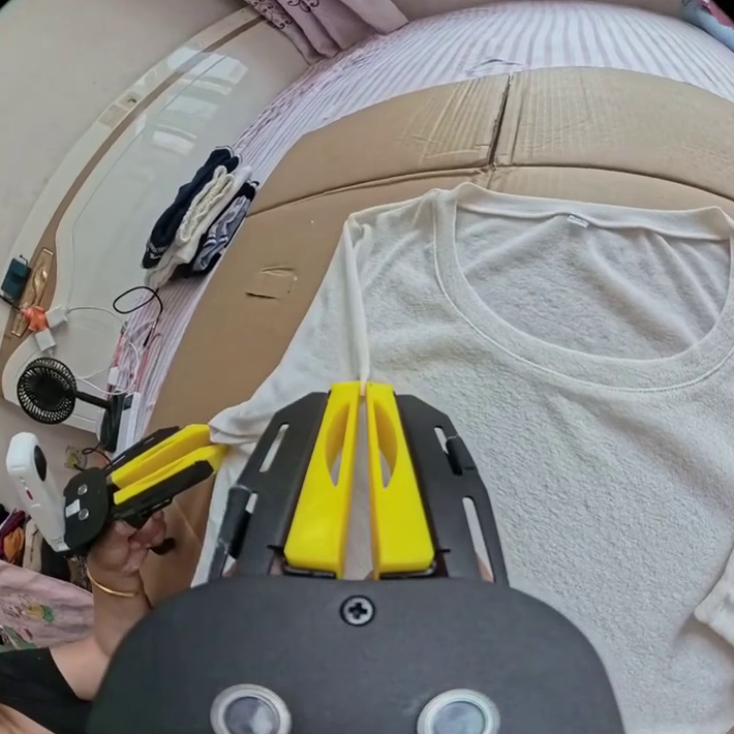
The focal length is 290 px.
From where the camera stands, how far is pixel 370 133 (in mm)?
480

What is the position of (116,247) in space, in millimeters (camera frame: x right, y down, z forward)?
(-1105, -562, 939)

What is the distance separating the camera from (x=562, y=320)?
0.196m

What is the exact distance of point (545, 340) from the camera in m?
0.199

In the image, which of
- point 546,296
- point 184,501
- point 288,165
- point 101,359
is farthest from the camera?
point 101,359

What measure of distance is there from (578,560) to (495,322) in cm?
18.9

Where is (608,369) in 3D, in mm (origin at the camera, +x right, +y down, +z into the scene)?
(172, -2, 165)

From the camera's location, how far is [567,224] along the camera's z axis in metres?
0.214

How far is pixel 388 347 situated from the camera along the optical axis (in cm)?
27.3

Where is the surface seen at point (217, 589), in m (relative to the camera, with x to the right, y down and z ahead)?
(-0.030, 0.044, 0.042)

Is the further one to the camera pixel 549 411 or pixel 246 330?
pixel 246 330

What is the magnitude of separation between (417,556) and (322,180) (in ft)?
2.030

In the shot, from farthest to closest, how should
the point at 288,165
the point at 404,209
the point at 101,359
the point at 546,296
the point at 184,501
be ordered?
the point at 101,359 → the point at 288,165 → the point at 184,501 → the point at 404,209 → the point at 546,296

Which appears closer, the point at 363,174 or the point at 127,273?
the point at 363,174

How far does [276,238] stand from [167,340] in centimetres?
48.2

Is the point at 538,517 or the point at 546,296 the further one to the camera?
the point at 546,296

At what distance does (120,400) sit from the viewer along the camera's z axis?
31.23 inches

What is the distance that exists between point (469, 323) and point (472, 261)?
0.221 feet

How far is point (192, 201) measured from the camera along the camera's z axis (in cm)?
64.2

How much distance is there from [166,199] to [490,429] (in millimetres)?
1620

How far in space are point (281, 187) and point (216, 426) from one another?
0.587 m

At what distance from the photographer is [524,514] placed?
0.539 feet

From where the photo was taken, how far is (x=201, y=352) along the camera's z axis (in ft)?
1.746
